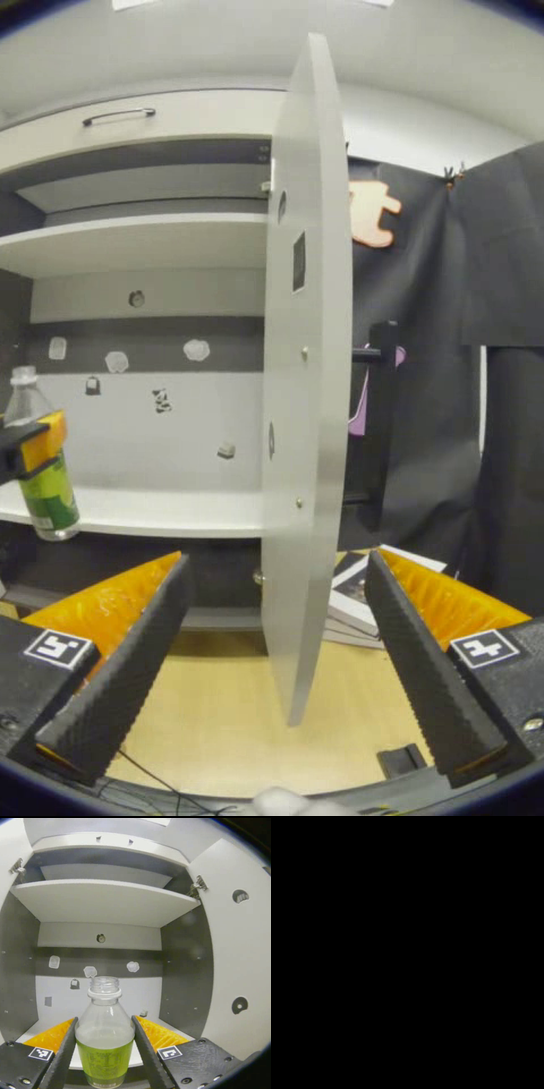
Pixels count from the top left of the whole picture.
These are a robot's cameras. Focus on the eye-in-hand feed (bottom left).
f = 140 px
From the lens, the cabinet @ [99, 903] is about 13 inches away.
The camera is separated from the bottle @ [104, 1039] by 3 inches.
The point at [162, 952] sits 21 inches from the camera.
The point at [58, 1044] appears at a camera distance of 3 inches.
